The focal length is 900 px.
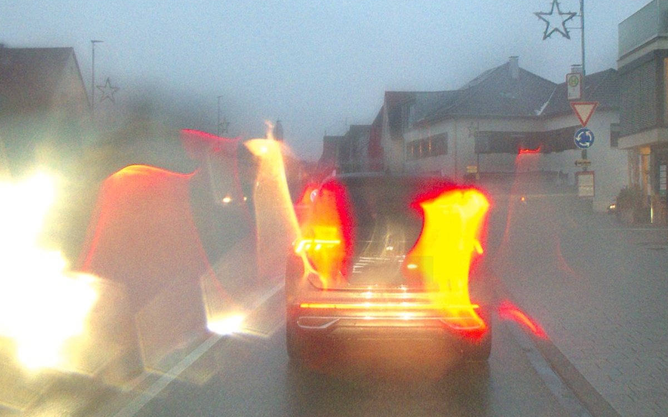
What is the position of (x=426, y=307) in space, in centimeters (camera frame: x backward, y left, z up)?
(-709, -73, -75)

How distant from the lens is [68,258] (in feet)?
27.7

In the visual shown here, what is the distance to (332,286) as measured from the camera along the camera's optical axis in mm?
7280

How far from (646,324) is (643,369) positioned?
2251mm

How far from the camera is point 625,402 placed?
638 cm

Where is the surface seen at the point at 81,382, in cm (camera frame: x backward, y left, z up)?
(-725, 202, -133)

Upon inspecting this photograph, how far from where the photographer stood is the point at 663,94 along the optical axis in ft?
106

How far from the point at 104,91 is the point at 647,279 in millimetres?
36344

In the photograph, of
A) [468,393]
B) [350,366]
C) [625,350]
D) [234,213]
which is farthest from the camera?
[234,213]

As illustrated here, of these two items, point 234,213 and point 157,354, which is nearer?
point 157,354

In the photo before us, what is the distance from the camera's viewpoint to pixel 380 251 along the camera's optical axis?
7.23m

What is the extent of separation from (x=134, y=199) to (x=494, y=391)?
18.6 ft

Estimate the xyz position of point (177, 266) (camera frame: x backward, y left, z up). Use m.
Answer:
(-16.54, 2.86, -1.01)

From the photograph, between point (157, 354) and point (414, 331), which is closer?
point (414, 331)

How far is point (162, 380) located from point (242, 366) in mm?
730

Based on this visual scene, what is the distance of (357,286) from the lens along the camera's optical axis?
720cm

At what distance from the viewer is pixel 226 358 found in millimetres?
7990

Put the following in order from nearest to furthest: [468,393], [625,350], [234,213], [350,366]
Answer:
1. [468,393]
2. [350,366]
3. [625,350]
4. [234,213]

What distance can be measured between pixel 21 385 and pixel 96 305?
43.0 inches

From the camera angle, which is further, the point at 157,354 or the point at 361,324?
the point at 157,354

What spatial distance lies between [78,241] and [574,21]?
68.3 ft

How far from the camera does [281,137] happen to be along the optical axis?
96.4 ft

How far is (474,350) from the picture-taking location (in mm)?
7236
